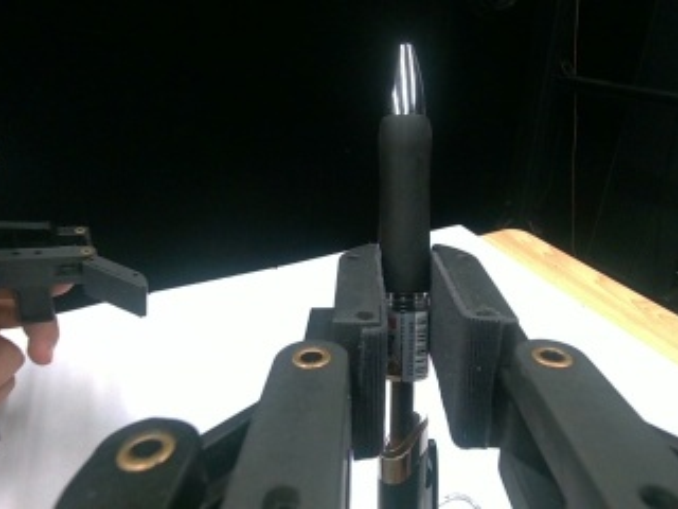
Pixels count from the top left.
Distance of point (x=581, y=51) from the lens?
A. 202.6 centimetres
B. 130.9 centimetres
B
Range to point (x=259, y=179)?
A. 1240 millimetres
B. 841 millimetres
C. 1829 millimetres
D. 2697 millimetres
B
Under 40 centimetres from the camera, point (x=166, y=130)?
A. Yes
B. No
B
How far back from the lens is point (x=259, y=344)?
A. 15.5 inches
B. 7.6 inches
A
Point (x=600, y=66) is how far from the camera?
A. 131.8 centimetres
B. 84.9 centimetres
A
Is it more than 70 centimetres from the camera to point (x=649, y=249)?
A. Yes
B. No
A
